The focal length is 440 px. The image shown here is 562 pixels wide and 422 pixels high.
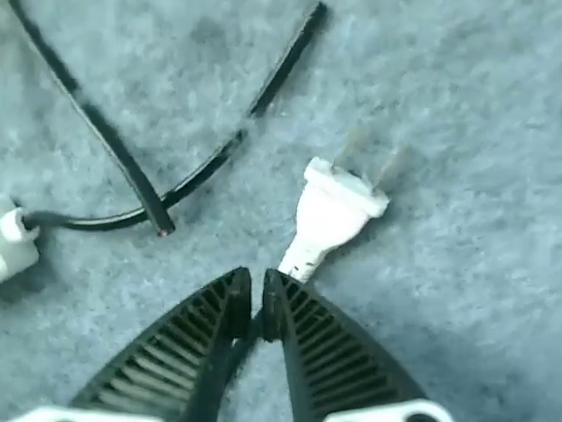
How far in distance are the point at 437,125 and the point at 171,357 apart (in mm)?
86

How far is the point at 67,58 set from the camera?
0.137 m

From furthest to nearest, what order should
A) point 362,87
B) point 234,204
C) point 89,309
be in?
point 89,309
point 234,204
point 362,87

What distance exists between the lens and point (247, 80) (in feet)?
0.407

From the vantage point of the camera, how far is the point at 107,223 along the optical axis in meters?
0.145

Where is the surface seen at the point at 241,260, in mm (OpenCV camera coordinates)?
(-13, 16, 143)

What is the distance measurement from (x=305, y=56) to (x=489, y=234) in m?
0.069

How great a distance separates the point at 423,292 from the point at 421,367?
2.5cm

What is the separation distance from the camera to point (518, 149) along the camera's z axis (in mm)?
111

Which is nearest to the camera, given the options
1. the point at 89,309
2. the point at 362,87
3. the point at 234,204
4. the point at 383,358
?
the point at 383,358

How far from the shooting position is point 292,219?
0.438ft

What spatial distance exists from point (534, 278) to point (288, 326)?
69 millimetres

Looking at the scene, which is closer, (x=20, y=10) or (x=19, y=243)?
(x=20, y=10)

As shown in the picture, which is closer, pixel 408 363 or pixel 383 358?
pixel 383 358

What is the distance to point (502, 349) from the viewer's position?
127mm

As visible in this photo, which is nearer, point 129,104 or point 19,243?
point 129,104

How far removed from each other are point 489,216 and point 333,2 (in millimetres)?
70

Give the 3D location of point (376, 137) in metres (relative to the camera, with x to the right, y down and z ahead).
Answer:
(0.026, -0.020, 0.119)

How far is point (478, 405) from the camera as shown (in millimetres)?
135

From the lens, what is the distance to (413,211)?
0.123m

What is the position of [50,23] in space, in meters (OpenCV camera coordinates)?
(-0.071, -0.058, 0.135)

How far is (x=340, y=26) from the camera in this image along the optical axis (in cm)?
11.3

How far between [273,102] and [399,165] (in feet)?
0.130
